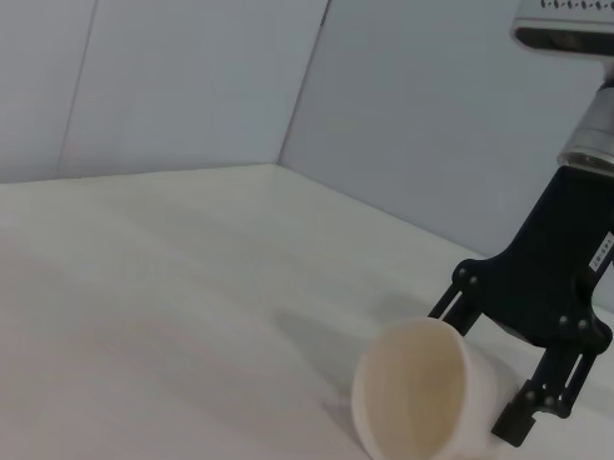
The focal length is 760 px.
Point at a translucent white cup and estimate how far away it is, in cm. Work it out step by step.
Location: (430, 396)
Edges: (363, 356), (487, 449)
Size in the image = sqrt((487 - 363)^2 + (449 - 356)^2) = 155 px
True size: about 7.7 cm
Distance = focal length * true size / size in the image = 760 * 7.7 / 155 = 37.8 cm
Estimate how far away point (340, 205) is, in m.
0.825
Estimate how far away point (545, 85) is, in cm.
73.4
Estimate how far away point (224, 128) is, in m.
0.785
